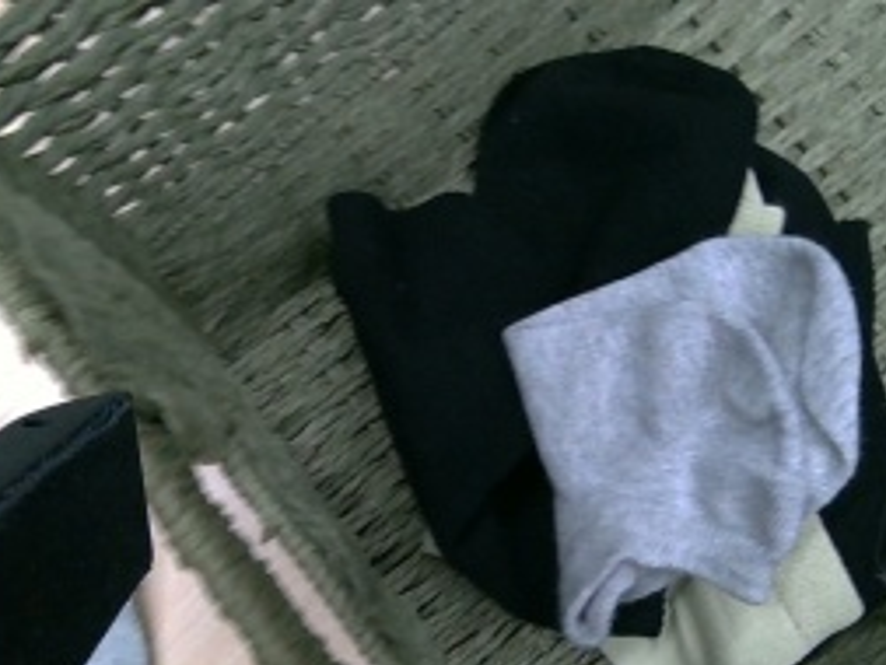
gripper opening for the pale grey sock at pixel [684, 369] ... 72 mm
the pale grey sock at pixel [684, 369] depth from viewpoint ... 179 mm
